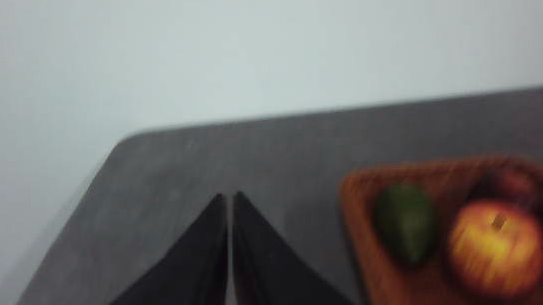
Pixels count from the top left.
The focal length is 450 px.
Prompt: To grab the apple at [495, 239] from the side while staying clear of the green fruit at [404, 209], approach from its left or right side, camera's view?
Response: right

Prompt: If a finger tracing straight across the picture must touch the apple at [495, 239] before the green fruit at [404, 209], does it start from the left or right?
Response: right

